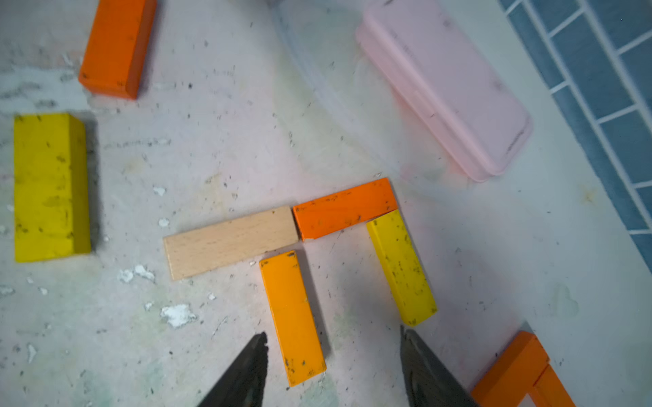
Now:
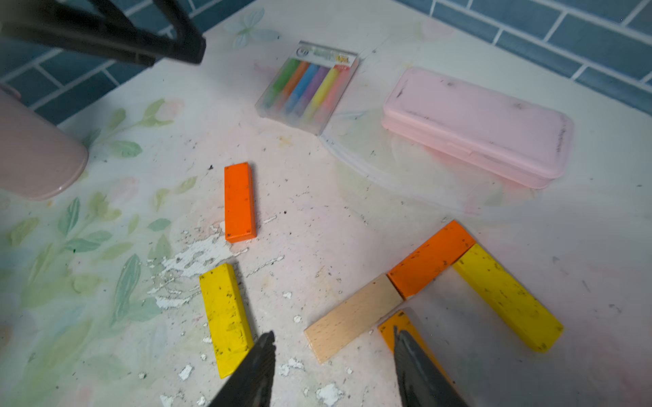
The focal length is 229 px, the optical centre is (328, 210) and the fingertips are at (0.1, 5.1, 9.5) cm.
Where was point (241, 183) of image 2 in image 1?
[130, 12]
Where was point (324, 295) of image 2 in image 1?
[210, 207]
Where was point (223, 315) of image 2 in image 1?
[43, 183]
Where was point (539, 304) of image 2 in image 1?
[426, 284]
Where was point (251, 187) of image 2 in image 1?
[148, 26]
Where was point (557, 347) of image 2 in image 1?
[424, 324]
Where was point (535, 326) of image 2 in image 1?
[415, 303]
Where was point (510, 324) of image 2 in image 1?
[394, 295]
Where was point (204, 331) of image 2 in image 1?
[9, 195]
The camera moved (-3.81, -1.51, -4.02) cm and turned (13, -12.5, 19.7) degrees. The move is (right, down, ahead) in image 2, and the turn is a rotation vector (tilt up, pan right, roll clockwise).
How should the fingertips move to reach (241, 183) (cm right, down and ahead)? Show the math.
Match in image 1: (130, 12)
Lens distortion: small
Corrected for the turn = (130, 12) rotated by (-13, 12.5, -19.7) degrees = (187, 157)
Shift in x = 187 − 241 = -54 px
Pixels from centre = 187 − 328 = -141 px
Depth = (focal length × move right − pixels from centre × move ahead) ÷ shift = (229 × (-3.81) − (-141) × (-4.02)) ÷ (-54) = (-872.49 − 566.82) ÷ (-54) = -1439.31 ÷ (-54) = 26.7 cm
Right of the camera ≈ -10.2 cm
Down from the camera ≈ -2.9 cm
Offset = (right, down, depth) − fingertips = (-10.2, -2.9, 26.7) − (0.1, 5.1, 9.5) = (-10.3, -8.0, 17.2) cm
Between the fingers? no
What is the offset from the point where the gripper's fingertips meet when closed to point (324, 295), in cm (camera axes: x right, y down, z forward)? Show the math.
Match in image 1: (210, 207)
Lens distortion: small
Corrected for the turn = (210, 207) rotated by (-13, 12.5, -19.7) degrees = (278, 288)
Shift in x = 278 − 324 = -46 px
Pixels from centre = 278 − 328 = -50 px
Depth = (focal length × move right − pixels from centre × move ahead) ÷ shift = (229 × (-3.81) − (-50) × (-4.02)) ÷ (-46) = (-872.49 − 201) ÷ (-46) = -1073.49 ÷ (-46) = 23.3 cm
Right of the camera ≈ -0.4 cm
Down from the camera ≈ 8.0 cm
Offset = (right, down, depth) − fingertips = (-0.4, 8.0, 23.3) − (0.1, 5.1, 9.5) = (-0.5, 2.9, 13.8) cm
Between the fingers? no
